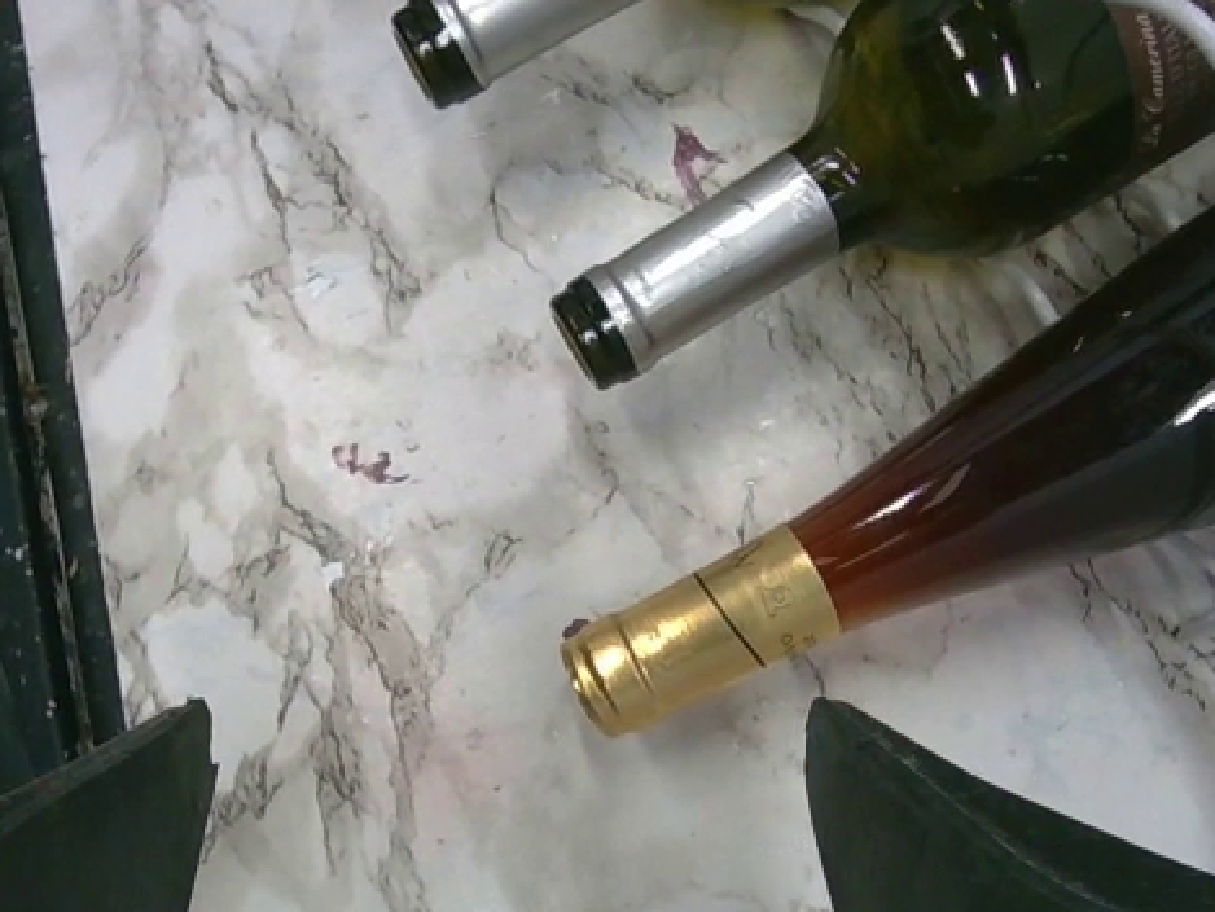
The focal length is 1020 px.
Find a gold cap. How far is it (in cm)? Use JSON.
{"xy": [757, 607], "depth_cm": 23.4}
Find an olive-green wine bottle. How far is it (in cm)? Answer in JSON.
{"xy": [988, 102], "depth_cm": 22.7}
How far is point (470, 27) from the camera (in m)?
0.26
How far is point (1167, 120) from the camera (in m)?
0.23
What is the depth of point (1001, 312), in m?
0.28
